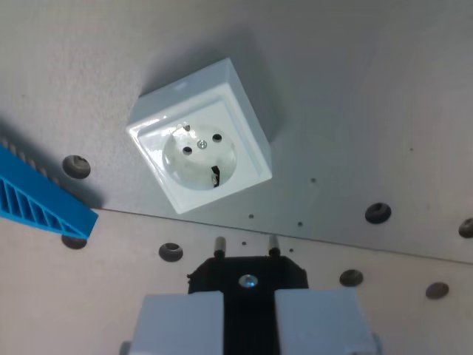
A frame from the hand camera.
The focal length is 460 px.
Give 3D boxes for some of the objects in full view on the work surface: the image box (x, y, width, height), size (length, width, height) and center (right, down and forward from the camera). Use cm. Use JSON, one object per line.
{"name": "white power socket", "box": [126, 58, 146, 156], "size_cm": [6.1, 5.9, 5.1], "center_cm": [-1.8, -2.6, 26.3]}

